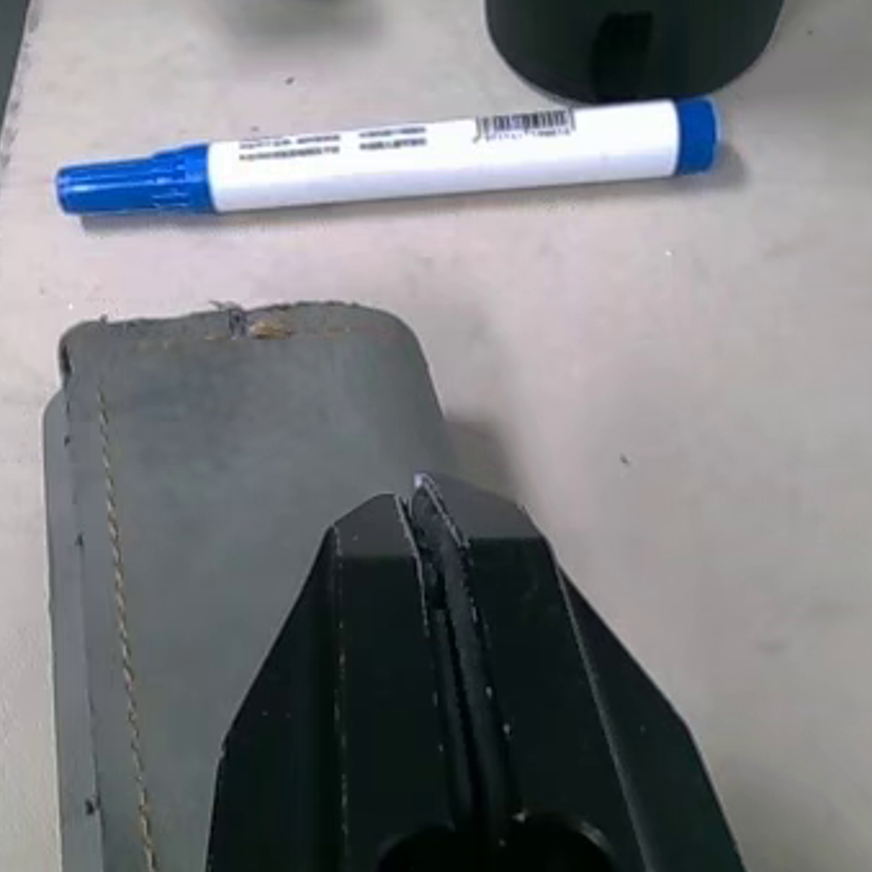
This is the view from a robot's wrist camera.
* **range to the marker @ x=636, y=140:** 18.7 centimeters
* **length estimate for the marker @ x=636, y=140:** 12.6 centimeters
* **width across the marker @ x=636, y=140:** 1.3 centimeters
